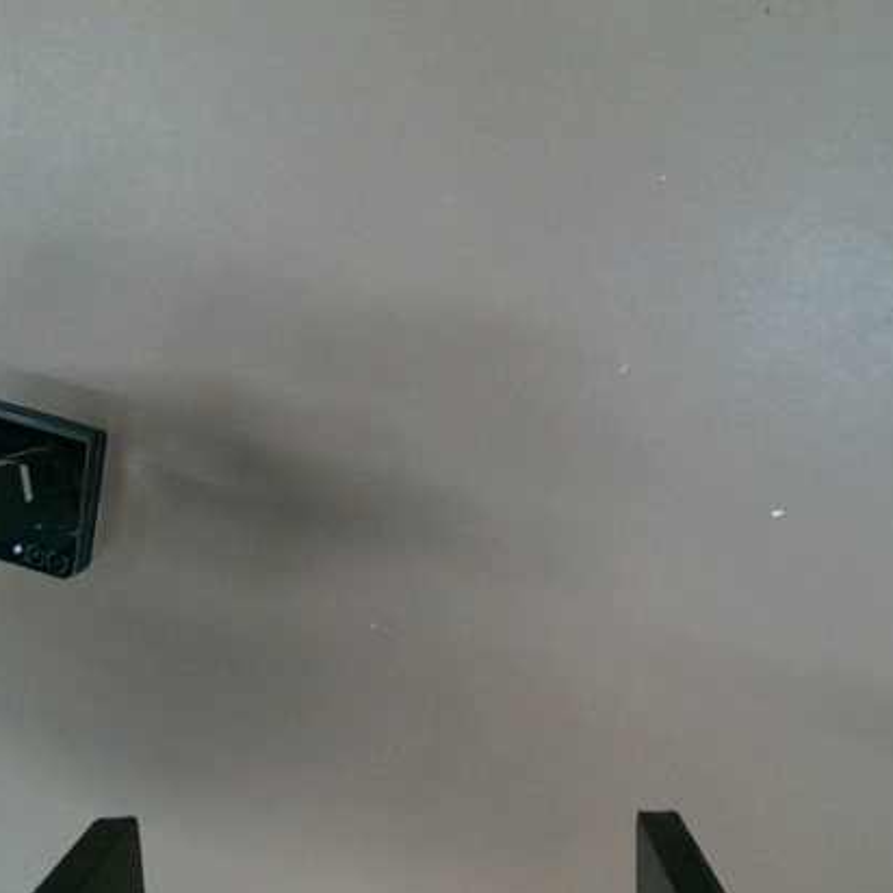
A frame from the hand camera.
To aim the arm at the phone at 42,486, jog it 19.6 cm left and 4.7 cm up.
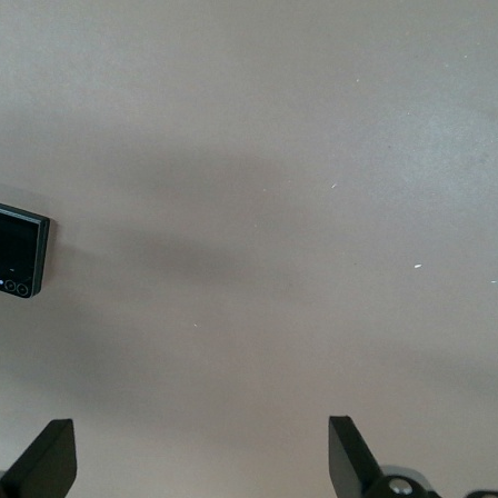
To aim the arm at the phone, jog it 20.0 cm left and 5.1 cm up.
